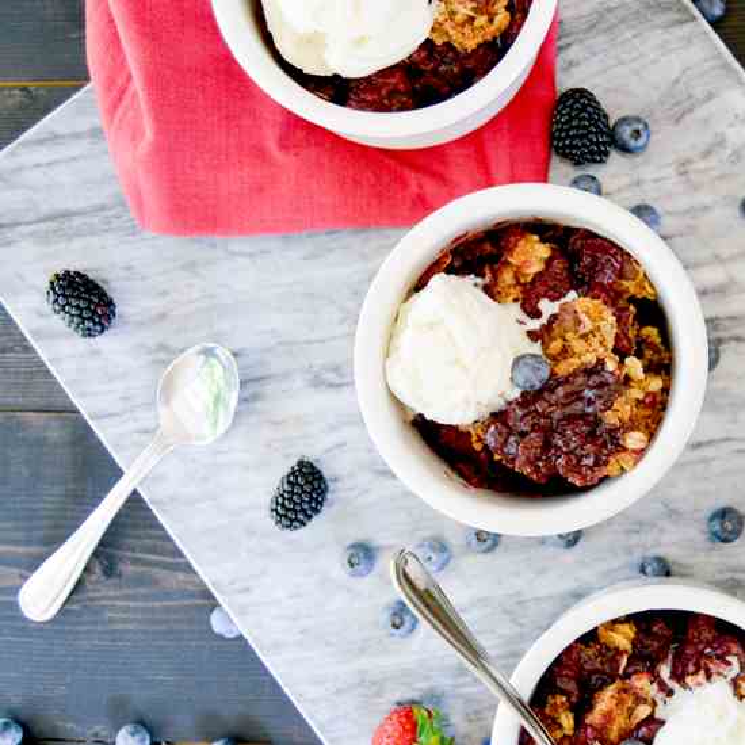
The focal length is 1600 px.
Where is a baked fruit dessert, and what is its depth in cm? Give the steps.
Pixel: (533, 358)
Endpoints: (402, 306), (663, 409)
Apparent size = √((663 − 402)² + (409 − 306)²) = 281 px
Actual size ≈ 8.5 cm
Distance = focal length × actual size / apparent size = 1600 × 8.5 / 281 = 48.4 cm
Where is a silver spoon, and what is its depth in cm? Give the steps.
Pixel: (180, 426)
Endpoints: (26, 615), (229, 352)
Apparent size = √((229 − 26)² + (615 − 352)²) = 332 px
Actual size ≈ 12.0 cm
Distance = focal length × actual size / apparent size = 1600 × 12.0 / 332 = 57.8 cm
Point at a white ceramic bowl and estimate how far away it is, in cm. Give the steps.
Pixel: (415, 447)
Endpoints: (415, 493), (645, 225)
Apparent size = √((645 − 415)² + (493 − 225)²) = 353 px
Actual size ≈ 10.8 cm
Distance = focal length × actual size / apparent size = 1600 × 10.8 / 353 = 49.0 cm
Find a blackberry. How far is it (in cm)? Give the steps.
Pixel: (581, 128)
Endpoints: (572, 88), (588, 163)
Apparent size = √((588 − 572)² + (163 − 88)²) = 77 px
Actual size ≈ 2.6 cm
Distance = focal length × actual size / apparent size = 1600 × 2.6 / 77 = 54.0 cm
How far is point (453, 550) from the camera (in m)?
0.572
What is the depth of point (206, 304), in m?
0.580
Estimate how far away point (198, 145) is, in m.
0.556
